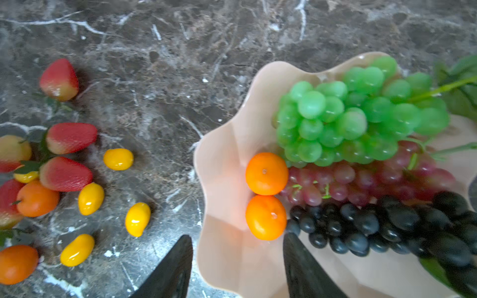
How big a vertical shift, in the gripper frame, aims the gripper at the fruit bowl at (239, 261)?
a: down by 7.9 centimetres b: up by 7.9 centimetres
a
How much further along its pointing direction must the tool tip go to reach the level of the fruit bowl at (239, 261)?
a: 2.1 centimetres b: 1.2 centimetres c: 3.7 centimetres d: 0.7 centimetres
c
Hey, is the hand aimed at the free tangerine at (267, 170) to within about 1 centimetre?
a: Yes b: No
b
